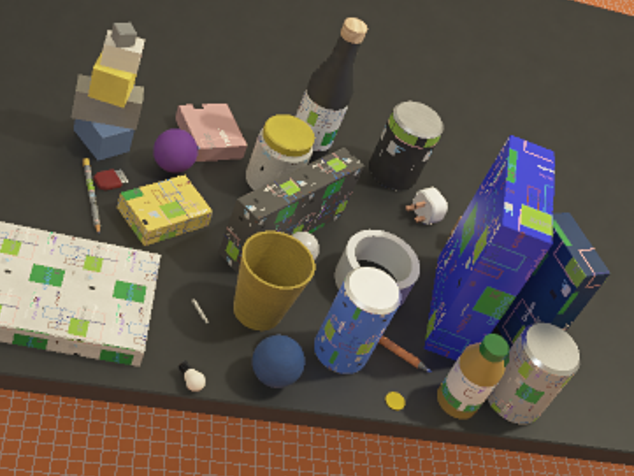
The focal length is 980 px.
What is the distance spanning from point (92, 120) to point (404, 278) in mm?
441

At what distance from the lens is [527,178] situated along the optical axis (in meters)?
1.117

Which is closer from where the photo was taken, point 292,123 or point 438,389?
point 438,389

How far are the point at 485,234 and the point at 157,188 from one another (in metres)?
0.405

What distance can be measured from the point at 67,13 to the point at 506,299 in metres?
0.771

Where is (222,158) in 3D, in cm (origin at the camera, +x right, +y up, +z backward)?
(-12.7, 10.6, -132.2)

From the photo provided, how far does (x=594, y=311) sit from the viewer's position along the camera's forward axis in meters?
1.345

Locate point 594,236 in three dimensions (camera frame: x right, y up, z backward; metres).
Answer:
(0.413, 0.003, -1.457)

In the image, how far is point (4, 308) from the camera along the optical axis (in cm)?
103.3

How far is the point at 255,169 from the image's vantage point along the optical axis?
1277 millimetres

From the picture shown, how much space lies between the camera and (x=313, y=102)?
1.280 metres

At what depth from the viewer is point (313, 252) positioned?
3.978ft

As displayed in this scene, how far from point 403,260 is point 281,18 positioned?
1.778ft

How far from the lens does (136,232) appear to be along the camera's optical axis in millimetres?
1188

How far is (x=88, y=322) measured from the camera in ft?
3.454
